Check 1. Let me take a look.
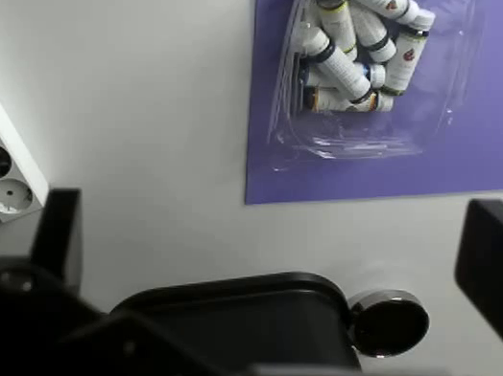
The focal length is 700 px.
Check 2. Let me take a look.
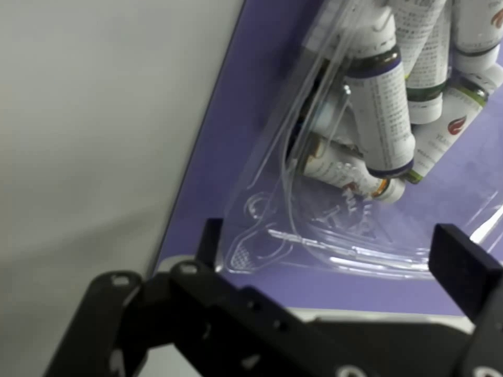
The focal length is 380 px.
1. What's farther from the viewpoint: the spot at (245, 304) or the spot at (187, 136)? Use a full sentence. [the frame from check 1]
In terms of distance to the camera, between the spot at (245, 304) and the spot at (187, 136) the larger belongs to the spot at (245, 304).
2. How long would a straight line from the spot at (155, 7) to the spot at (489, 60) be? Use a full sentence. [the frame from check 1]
Measured point to point, the spot at (155, 7) and the spot at (489, 60) are 0.318m apart.
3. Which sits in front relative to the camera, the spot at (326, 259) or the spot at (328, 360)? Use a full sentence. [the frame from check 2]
Checking the spot at (326, 259) against the spot at (328, 360), the one with less depth is the spot at (328, 360).
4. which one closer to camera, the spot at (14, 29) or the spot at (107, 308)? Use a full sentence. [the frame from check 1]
Weighing the spot at (14, 29) against the spot at (107, 308) for camera distance, the nearer is the spot at (14, 29).
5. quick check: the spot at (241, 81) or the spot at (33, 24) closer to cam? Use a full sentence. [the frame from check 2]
In the comparison between the spot at (241, 81) and the spot at (33, 24), the closer to the camera is the spot at (33, 24).
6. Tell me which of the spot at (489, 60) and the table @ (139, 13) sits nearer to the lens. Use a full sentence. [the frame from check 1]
Between the spot at (489, 60) and the table @ (139, 13), the one that comes first in depth is the table @ (139, 13).
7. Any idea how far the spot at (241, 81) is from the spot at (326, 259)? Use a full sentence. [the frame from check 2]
The spot at (241, 81) and the spot at (326, 259) are 0.148m apart.
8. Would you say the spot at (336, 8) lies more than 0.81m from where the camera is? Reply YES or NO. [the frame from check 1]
NO
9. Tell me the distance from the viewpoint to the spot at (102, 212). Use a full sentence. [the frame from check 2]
The spot at (102, 212) has a depth from the camera of 0.209m.
